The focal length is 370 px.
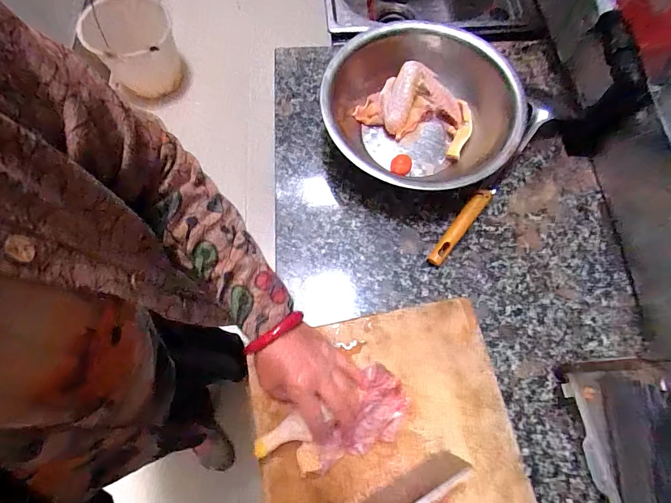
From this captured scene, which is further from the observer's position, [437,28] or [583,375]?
[437,28]

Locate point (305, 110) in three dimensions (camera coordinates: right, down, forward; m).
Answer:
(-0.048, -0.225, 0.591)

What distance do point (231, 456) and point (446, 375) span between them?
2.927 feet

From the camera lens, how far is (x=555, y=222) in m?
0.534

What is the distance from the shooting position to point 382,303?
1.640ft

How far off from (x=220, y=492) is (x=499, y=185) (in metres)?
1.073

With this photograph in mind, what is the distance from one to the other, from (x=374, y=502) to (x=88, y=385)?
1.063ft

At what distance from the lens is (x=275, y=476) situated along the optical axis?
41.9 centimetres

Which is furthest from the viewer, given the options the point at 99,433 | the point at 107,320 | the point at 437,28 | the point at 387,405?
the point at 437,28

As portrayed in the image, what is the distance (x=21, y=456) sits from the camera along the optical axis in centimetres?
21.2

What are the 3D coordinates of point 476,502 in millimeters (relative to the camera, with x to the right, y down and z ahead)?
(157, 279, 409)

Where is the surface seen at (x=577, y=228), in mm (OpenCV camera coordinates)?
(348, -33, 529)

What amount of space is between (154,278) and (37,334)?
13.0 centimetres

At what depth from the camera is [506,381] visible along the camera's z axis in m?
0.468

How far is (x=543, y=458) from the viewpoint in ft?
1.444

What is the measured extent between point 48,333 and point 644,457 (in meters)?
0.563

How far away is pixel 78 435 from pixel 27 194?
17.1 centimetres

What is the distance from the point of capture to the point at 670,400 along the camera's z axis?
1.309ft

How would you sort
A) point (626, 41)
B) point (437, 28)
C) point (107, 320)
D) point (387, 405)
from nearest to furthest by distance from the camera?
point (107, 320), point (387, 405), point (626, 41), point (437, 28)

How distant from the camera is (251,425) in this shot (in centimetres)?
112.0

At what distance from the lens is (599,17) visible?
501mm

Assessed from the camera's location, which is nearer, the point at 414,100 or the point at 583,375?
the point at 583,375
